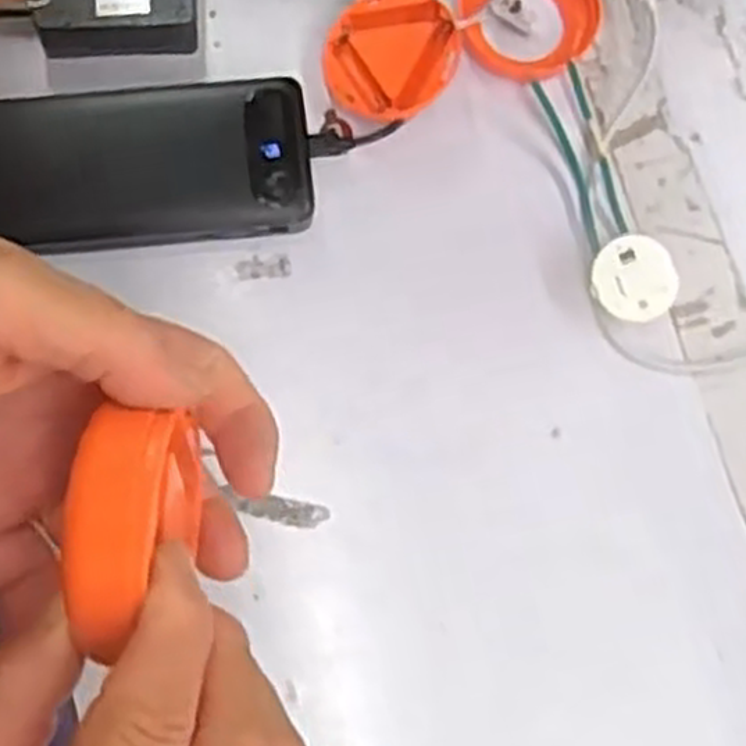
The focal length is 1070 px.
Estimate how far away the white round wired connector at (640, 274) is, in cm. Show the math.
Opposite edges: (634, 233), (634, 327)
Real span ≈ 4.4 cm
Span in the image = 327 − 233 = 94 px
Distance from the camera = focal length × real span ÷ span in the image = 1070 × 4.4 ÷ 94 = 50.1 cm
